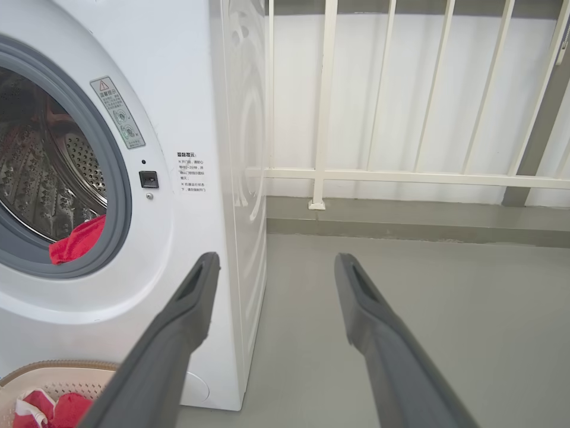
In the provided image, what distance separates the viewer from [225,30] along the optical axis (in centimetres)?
31.4

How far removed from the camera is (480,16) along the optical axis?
1121 millimetres

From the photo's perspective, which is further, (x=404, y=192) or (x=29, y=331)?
(x=404, y=192)

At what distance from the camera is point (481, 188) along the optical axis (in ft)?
4.54

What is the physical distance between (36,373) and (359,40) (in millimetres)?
1398

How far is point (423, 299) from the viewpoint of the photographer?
858 millimetres

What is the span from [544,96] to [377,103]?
2.123 feet

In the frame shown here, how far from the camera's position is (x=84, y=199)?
74.9 cm

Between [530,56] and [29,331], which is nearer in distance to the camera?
[29,331]

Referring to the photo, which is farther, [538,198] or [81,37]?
[538,198]

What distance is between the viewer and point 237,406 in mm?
502

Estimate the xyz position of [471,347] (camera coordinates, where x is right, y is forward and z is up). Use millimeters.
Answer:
(447, 697, -321)

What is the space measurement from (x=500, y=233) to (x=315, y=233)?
711 mm

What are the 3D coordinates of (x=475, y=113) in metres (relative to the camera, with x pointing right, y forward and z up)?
(0.759, 1.232, 0.402)

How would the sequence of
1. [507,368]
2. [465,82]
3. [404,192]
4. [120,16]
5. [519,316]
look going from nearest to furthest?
[120,16] → [507,368] → [519,316] → [465,82] → [404,192]

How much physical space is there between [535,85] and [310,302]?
1255mm

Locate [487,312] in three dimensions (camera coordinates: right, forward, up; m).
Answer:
(0.560, 0.814, -0.273)

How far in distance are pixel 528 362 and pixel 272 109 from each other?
46.10 inches

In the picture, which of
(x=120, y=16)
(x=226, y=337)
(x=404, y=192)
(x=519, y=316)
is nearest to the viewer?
(x=120, y=16)

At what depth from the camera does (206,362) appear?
451 millimetres

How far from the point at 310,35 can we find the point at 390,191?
2.429 ft

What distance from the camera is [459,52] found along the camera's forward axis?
1169 mm

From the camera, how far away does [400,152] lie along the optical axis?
1317 millimetres
